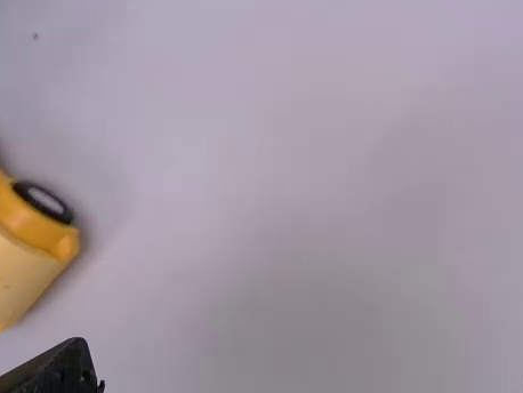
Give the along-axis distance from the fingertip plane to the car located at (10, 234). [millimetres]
The approach-axis offset between the TCP and the car located at (10, 234) is 80 mm.

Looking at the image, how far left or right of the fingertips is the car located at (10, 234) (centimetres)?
Measured sideways from the fingers, the position of the car located at (10, 234) is 11.9 cm left.

